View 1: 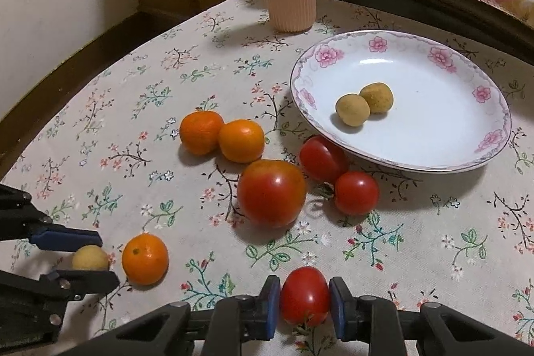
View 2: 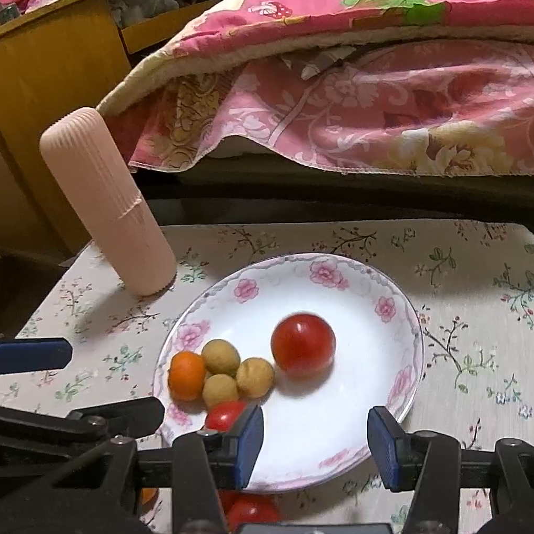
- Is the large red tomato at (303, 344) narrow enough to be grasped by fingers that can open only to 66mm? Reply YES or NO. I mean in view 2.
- YES
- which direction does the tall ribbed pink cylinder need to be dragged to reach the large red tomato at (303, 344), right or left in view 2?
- right
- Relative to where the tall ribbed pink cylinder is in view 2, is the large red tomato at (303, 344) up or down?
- down
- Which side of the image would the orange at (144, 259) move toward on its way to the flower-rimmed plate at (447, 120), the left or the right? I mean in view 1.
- right
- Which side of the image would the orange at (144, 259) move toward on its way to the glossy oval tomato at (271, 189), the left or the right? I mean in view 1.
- right
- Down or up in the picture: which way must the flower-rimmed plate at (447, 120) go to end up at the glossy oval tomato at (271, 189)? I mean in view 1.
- down
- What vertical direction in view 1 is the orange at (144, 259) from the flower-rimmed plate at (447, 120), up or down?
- down
